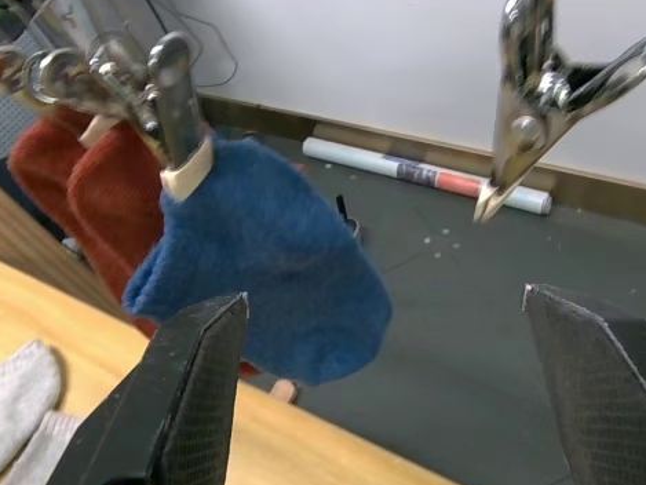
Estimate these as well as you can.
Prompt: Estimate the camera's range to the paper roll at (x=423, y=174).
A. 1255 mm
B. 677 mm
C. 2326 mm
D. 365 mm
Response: A. 1255 mm

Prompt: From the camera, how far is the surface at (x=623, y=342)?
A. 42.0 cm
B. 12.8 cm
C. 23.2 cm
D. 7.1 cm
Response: D. 7.1 cm

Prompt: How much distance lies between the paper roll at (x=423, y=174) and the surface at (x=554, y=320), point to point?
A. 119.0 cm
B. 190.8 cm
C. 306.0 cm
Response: A. 119.0 cm

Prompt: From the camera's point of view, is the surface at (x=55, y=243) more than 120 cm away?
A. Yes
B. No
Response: B. No

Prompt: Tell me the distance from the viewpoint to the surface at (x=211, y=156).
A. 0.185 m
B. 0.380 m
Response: A. 0.185 m

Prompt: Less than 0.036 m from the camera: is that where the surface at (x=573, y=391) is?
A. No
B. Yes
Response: A. No

